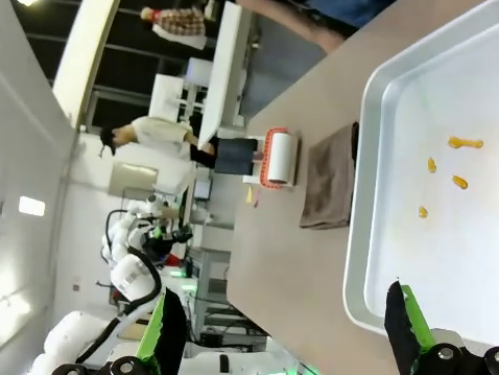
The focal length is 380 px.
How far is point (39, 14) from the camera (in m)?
4.866
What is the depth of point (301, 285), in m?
0.699
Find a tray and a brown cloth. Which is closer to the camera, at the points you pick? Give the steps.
Tray: pixel (474, 259), depth ≈ 33.4 cm
Brown cloth: pixel (330, 172), depth ≈ 64.3 cm
Compare the depths: 33.4 < 64.3
Closer to the camera: tray
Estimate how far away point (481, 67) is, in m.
0.358
